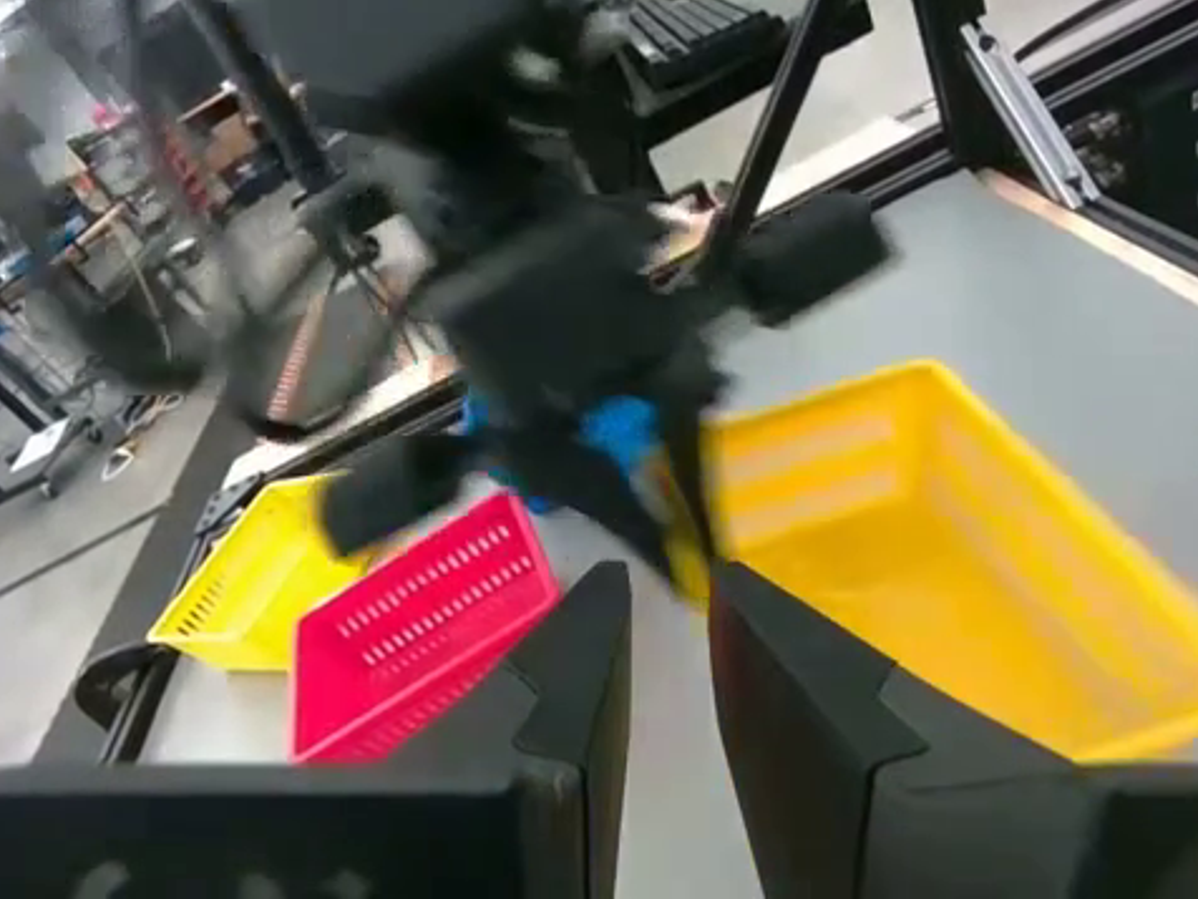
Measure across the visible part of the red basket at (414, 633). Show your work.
True size ≈ 17.3 cm
Edge pixels: (293, 720), (542, 554)
Apparent size = sqrt((542 - 293)^2 + (720 - 554)^2) = 299 px
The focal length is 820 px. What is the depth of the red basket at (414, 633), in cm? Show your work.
Distance from the camera = focal length * true size / apparent size = 820 * 17.3 / 299 = 47.4 cm
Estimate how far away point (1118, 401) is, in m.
0.419
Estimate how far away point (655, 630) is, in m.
0.466
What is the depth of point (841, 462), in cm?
40.3
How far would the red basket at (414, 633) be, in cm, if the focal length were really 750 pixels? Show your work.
Distance from the camera = focal length * true size / apparent size = 750 * 17.3 / 299 = 43.4 cm
